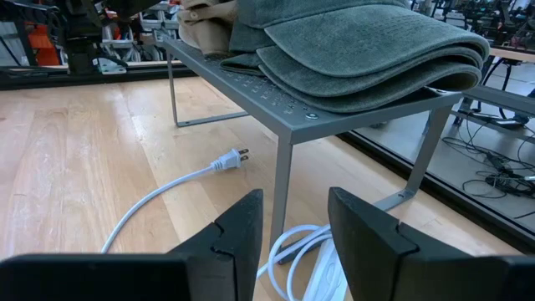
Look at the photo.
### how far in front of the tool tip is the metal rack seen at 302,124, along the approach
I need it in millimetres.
roughly 82 millimetres

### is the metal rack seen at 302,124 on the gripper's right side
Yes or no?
yes

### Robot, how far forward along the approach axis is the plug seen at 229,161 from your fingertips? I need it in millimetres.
roughly 235 millimetres

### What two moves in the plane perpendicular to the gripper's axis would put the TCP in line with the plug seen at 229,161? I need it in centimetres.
left: 6.3 centimetres, down: 8.0 centimetres

